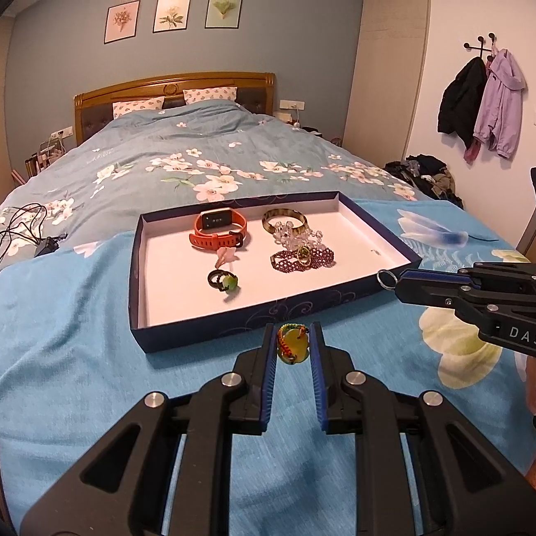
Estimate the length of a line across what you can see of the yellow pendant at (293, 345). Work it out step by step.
Actual size ≈ 1.8 cm
Endpoints: (293, 328), (293, 364)
Size in the image = 364 − 328 = 36 px
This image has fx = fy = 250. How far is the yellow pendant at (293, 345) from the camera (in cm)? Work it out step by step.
Distance = focal length × actual size ÷ size in the image = 250 × 1.8 ÷ 36 = 12.5 cm
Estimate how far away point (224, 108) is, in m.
1.555
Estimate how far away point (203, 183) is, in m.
0.547
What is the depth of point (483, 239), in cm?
39.7
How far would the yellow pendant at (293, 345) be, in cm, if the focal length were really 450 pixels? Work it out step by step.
Distance = focal length × actual size ÷ size in the image = 450 × 1.8 ÷ 36 = 22.5 cm
